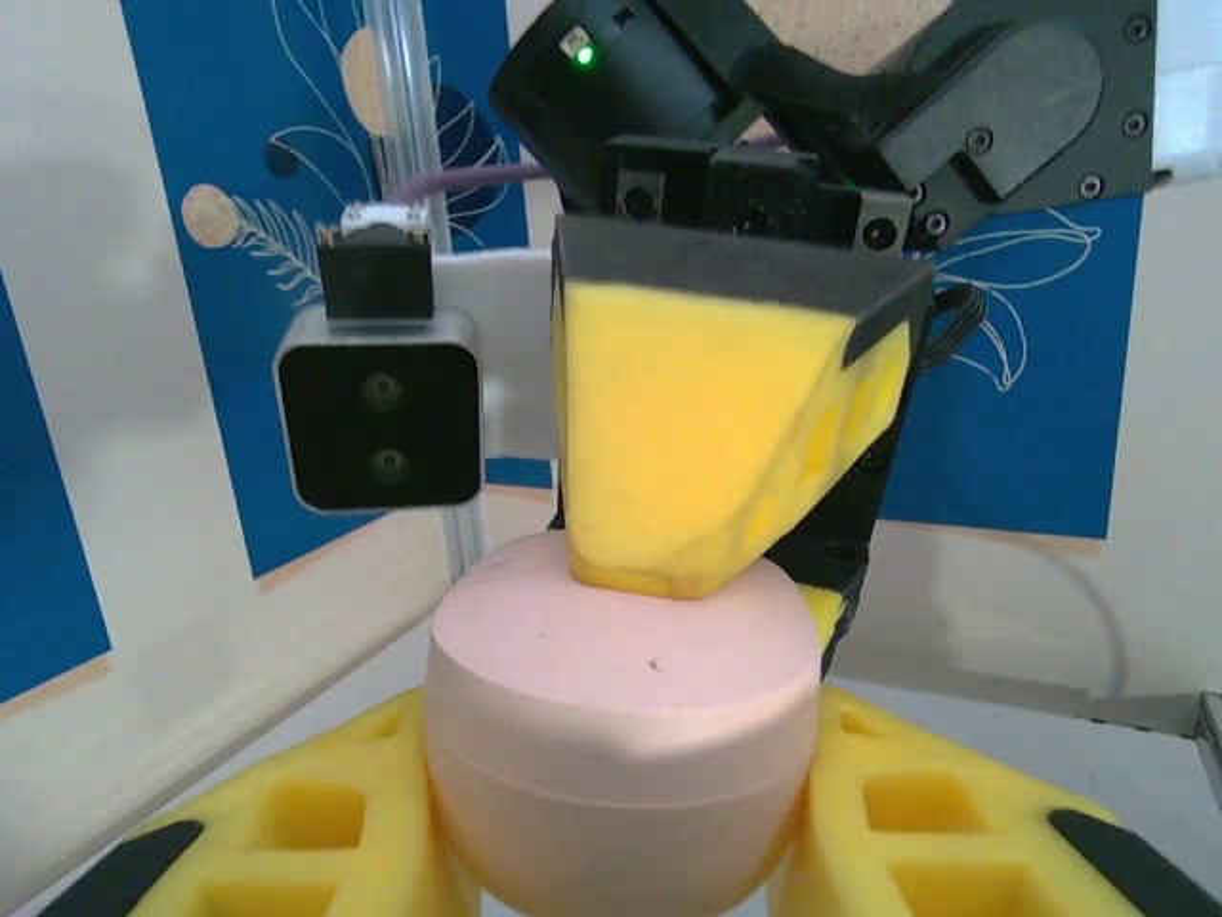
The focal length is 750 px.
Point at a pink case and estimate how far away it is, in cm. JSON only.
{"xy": [621, 707], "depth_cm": 6.1}
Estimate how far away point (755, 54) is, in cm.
19.9
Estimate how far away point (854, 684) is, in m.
0.664
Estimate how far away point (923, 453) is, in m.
0.658
